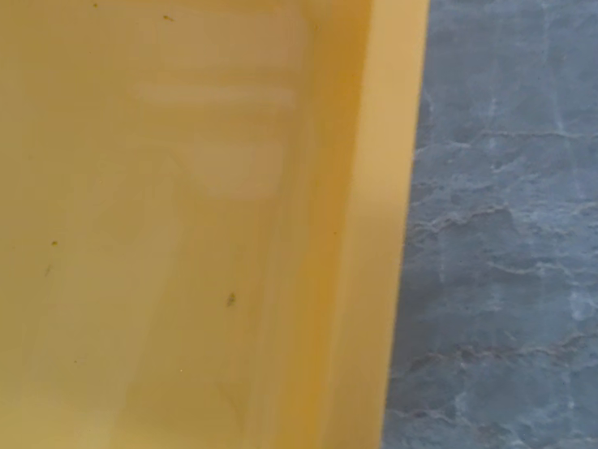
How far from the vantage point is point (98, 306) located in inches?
5.62

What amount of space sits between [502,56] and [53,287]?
13.0 centimetres

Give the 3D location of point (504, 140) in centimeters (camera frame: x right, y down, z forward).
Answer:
(5.5, -2.1, 14.0)

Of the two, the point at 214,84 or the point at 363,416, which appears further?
the point at 214,84

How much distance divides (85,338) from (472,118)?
11.3cm

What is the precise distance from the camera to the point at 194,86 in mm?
147

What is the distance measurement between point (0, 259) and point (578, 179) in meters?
0.151

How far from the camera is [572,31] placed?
14.1 cm

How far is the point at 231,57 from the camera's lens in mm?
147

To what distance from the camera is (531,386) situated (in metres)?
0.131

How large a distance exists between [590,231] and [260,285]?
0.085 metres

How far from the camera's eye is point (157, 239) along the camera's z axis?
143 mm

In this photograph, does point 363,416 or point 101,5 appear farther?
point 101,5

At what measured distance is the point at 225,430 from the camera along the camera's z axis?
0.134 meters

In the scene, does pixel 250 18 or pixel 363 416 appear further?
pixel 250 18

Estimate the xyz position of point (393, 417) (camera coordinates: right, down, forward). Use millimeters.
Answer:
(24, 45, 134)

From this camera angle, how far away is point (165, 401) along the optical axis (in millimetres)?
137

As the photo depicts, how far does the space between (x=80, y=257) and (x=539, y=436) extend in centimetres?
12.3

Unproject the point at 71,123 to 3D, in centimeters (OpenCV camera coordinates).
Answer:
(-5.9, -2.5, 15.0)

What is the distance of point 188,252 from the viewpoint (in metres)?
0.141

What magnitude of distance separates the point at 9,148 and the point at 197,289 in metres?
0.062
